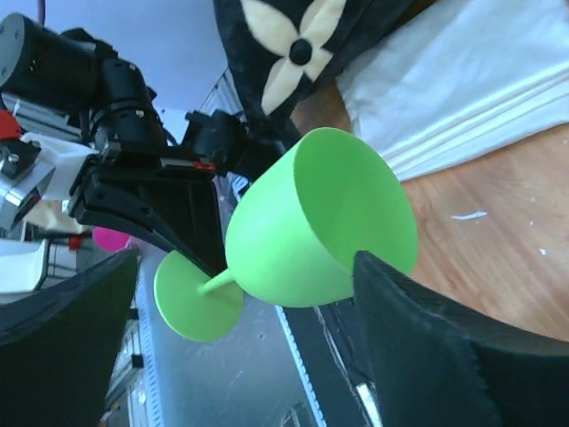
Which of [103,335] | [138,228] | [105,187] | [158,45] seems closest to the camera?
[103,335]

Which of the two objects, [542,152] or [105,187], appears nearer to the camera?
[105,187]

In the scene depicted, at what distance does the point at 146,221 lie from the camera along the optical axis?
0.298 metres

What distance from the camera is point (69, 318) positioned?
95 millimetres

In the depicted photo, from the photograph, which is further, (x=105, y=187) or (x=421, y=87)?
(x=421, y=87)

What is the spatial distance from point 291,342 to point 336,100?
33.5 centimetres

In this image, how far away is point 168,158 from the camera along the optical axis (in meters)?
0.309

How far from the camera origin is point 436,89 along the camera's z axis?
0.451 metres

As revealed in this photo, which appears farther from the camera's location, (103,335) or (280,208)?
(280,208)

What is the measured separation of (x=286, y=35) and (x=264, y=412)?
1.523ft

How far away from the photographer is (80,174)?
0.933ft

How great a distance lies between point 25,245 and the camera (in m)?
3.541

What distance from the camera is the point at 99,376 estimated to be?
0.114m

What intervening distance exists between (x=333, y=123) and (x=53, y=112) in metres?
0.368

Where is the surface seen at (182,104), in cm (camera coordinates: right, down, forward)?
(-22.4, -23.9, 88.4)

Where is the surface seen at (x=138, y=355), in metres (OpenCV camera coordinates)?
(-0.294, 0.286, 0.815)

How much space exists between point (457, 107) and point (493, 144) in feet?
0.175

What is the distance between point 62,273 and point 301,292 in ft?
14.168

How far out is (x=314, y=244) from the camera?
0.175 metres

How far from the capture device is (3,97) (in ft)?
0.942

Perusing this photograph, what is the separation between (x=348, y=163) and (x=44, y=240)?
4.064 metres

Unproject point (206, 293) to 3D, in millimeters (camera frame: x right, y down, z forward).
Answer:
(-59, 60, 306)

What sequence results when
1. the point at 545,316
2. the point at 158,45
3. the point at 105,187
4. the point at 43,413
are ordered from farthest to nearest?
the point at 158,45
the point at 545,316
the point at 105,187
the point at 43,413
